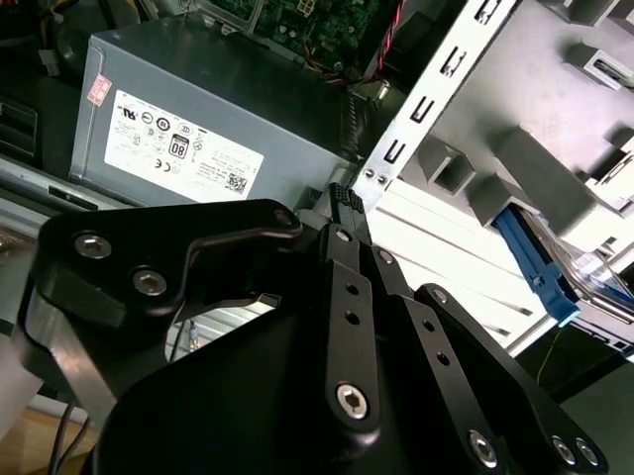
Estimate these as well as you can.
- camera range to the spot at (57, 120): 283 millimetres.
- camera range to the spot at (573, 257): 302 millimetres.
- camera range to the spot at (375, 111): 288 millimetres.
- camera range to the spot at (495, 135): 344 millimetres.
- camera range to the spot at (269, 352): 76 millimetres.
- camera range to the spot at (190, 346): 531 millimetres.
